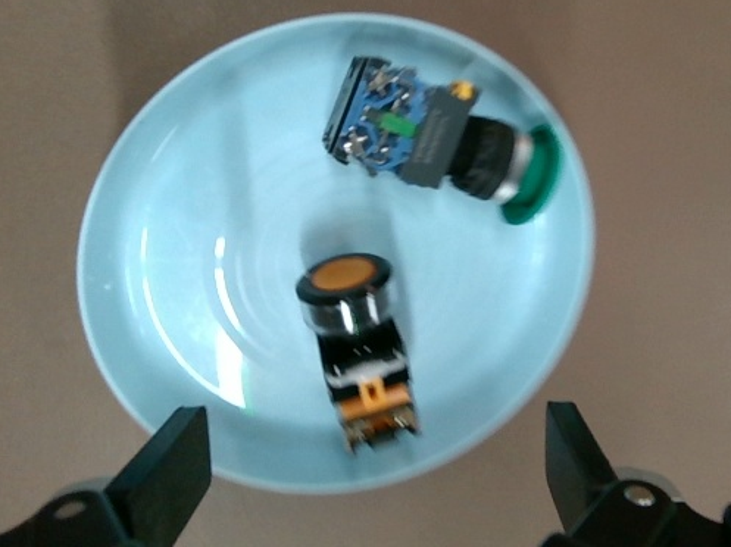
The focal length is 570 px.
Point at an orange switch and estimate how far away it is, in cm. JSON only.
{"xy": [350, 350], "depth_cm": 20.1}
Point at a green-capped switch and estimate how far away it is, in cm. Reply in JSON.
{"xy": [441, 141], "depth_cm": 18.3}
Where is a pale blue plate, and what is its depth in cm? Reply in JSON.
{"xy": [162, 240], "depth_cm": 20.0}
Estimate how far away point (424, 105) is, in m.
0.182
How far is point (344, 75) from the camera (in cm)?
19.9
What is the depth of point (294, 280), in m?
0.219
